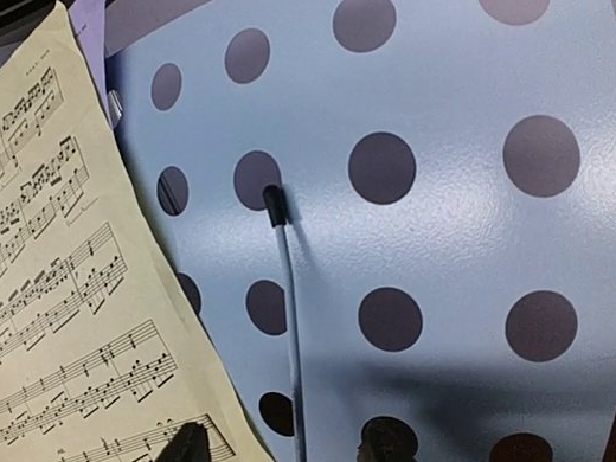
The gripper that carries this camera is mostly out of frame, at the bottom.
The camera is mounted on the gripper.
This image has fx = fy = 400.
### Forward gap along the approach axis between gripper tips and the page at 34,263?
Around 9 cm

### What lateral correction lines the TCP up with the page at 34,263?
12 cm left

